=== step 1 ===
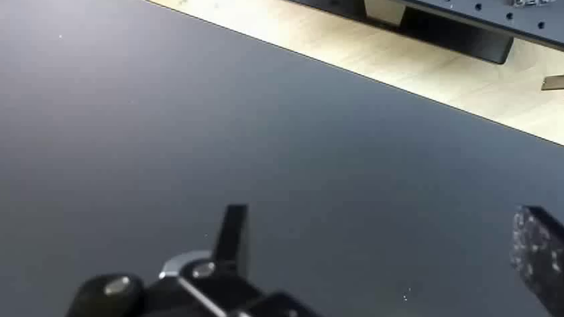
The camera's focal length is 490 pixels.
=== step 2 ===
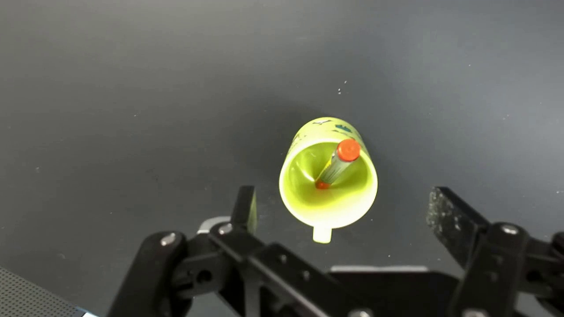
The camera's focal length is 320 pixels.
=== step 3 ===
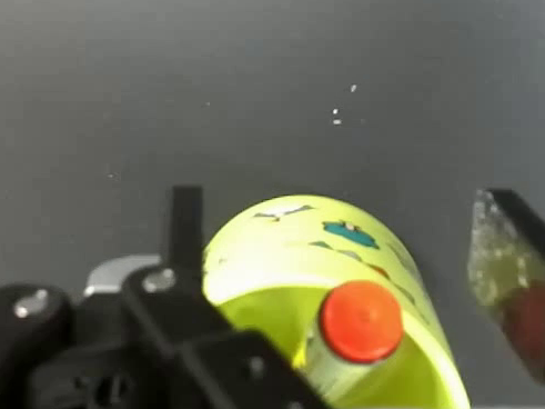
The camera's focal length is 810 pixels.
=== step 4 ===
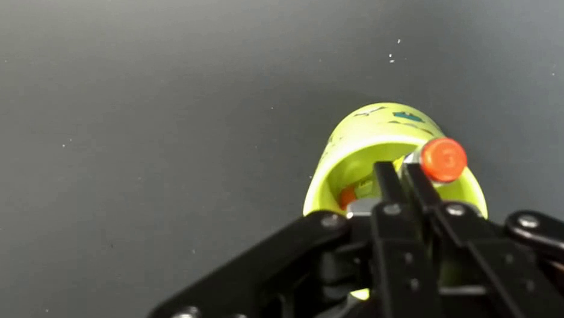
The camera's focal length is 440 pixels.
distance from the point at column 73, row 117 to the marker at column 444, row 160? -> Close to 27.4 centimeters.
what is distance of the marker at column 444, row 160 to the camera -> It's roughly 15.9 centimeters from the lens.
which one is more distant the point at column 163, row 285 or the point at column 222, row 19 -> I think the point at column 163, row 285.
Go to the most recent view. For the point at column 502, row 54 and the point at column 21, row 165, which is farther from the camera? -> The point at column 21, row 165 is the farther one.
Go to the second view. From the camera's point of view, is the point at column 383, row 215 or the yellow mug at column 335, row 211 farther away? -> The point at column 383, row 215, by depth.
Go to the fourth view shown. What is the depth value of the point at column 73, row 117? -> 33.3 centimeters, roughly.
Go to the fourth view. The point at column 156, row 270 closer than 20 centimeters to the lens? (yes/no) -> no
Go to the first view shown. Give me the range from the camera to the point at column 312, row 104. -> Estimated at 53.1 centimeters.
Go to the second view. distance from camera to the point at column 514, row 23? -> Estimated at 31.1 centimeters.
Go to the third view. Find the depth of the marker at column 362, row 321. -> Approximately 17.9 centimeters.
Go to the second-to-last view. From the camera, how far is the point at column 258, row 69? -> That's 28.7 centimeters.
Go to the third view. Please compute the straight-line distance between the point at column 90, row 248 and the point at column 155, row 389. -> That's roughly 20.2 centimeters.
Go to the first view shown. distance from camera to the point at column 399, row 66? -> About 146.3 centimeters.
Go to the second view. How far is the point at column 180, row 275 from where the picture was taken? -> The depth is 10.5 centimeters.
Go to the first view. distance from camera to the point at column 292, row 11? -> About 150.8 centimeters from the camera.
